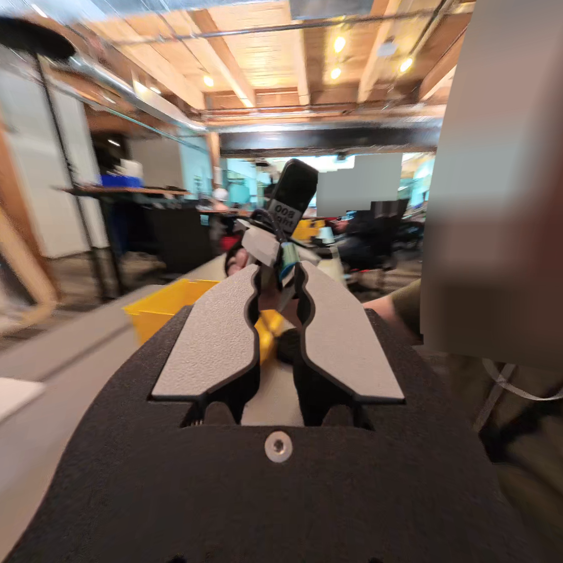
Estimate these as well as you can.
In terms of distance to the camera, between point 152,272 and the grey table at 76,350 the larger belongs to point 152,272.
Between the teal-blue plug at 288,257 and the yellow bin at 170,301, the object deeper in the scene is the yellow bin.
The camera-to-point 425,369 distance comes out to 0.2 feet.
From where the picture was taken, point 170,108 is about 15.7 feet away.
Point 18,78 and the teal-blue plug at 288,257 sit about 20.6 feet from each other.
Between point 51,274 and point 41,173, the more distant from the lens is point 41,173.
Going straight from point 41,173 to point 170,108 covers 8.5 feet.
